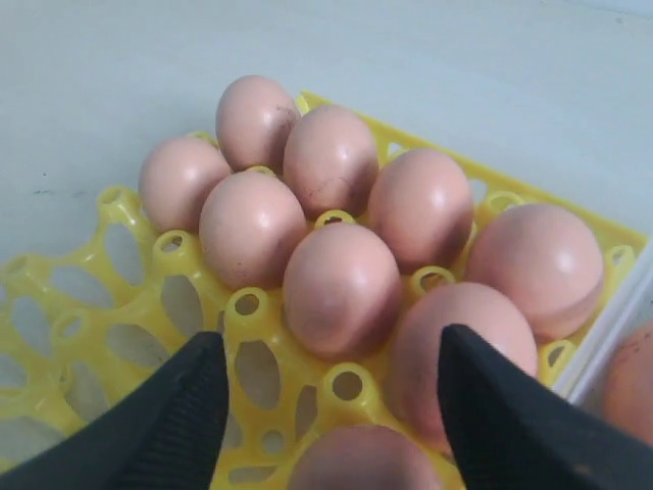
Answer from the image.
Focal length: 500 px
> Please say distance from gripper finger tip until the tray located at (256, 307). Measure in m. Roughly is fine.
0.07
